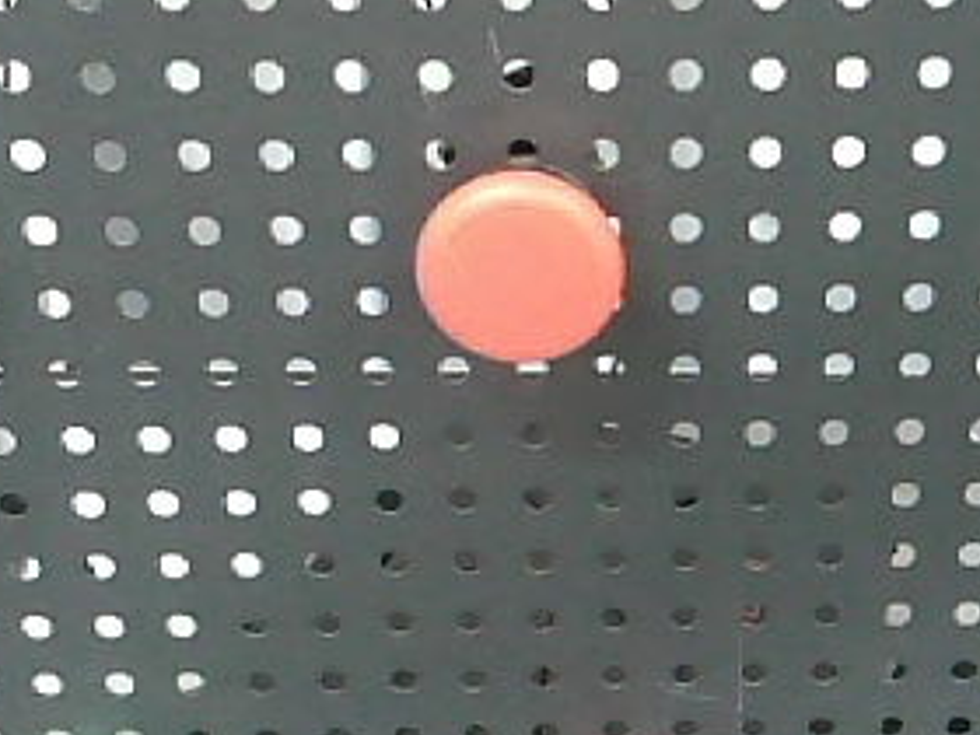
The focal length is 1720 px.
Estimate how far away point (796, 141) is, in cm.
33.2
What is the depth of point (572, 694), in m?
0.391
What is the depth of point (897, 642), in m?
0.385
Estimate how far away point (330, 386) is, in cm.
35.5
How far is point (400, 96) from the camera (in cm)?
32.7
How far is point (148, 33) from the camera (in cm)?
32.2
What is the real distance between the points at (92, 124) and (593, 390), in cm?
11.1
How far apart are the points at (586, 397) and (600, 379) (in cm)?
0.5
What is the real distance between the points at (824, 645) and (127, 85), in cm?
19.0
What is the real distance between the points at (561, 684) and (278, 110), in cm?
14.5
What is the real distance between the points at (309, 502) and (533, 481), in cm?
4.8
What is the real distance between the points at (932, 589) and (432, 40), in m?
0.161
